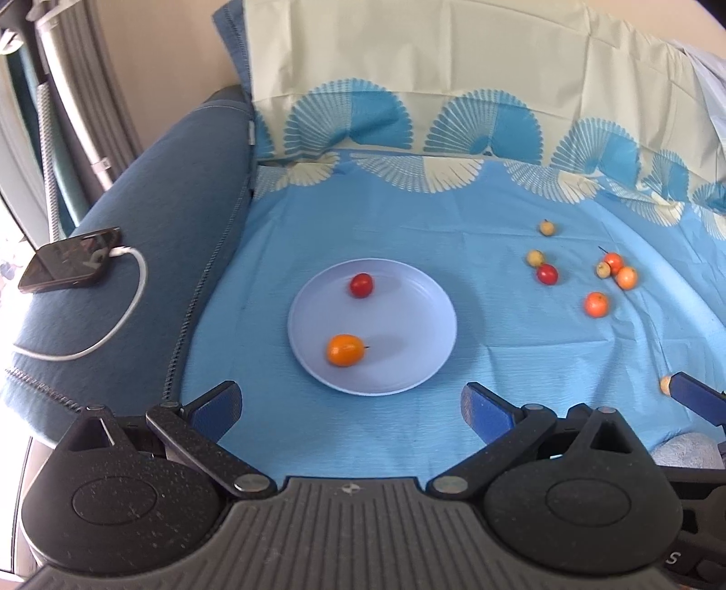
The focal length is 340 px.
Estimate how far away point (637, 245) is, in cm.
46.4
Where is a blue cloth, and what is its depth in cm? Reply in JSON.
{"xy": [409, 218], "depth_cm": 54.0}
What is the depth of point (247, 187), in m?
0.596
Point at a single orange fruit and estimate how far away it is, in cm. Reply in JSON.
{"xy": [596, 304], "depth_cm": 38.7}
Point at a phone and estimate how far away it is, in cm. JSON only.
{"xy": [68, 261], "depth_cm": 27.1}
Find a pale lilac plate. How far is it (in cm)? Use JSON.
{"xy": [409, 363], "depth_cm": 37.4}
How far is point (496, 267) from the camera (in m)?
0.467
